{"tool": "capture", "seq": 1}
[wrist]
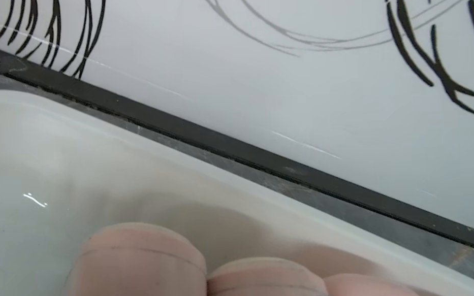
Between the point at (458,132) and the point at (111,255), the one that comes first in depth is the point at (111,255).
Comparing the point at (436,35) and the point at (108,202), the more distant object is the point at (436,35).
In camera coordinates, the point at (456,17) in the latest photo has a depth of 0.28 meters.
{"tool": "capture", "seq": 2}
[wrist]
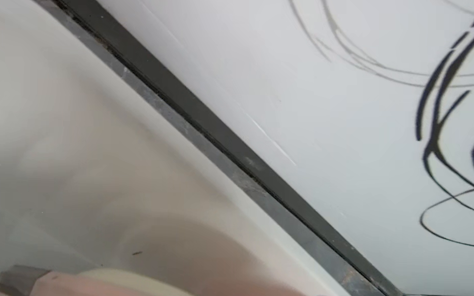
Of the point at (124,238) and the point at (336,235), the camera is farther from the point at (336,235).
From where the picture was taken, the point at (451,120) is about 0.29 meters away.
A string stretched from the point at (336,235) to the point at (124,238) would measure 0.32 meters.
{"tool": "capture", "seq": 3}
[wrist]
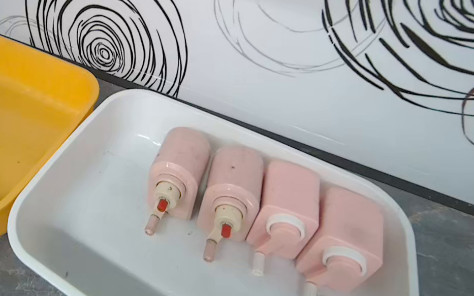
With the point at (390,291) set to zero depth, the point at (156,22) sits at 0.13 meters.
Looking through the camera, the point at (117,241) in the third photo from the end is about 0.13 meters away.
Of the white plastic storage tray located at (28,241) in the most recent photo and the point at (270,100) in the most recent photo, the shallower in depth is the white plastic storage tray located at (28,241) in the most recent photo.
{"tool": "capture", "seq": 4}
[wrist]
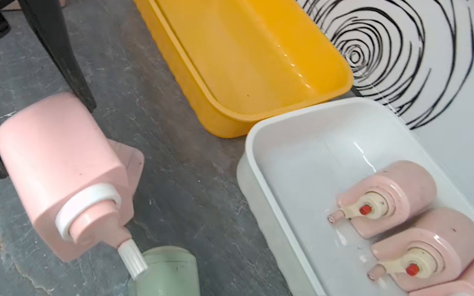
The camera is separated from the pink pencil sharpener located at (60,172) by 0.15 meters.
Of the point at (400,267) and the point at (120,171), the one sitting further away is the point at (400,267).
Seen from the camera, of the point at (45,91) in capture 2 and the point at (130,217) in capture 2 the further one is the point at (130,217) in capture 2.
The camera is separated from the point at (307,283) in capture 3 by 0.38 meters.
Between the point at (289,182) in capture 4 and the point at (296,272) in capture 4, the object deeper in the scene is the point at (289,182) in capture 4.
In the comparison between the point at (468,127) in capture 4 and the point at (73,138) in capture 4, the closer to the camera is the point at (73,138) in capture 4.
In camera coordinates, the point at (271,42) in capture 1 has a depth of 0.28 meters.
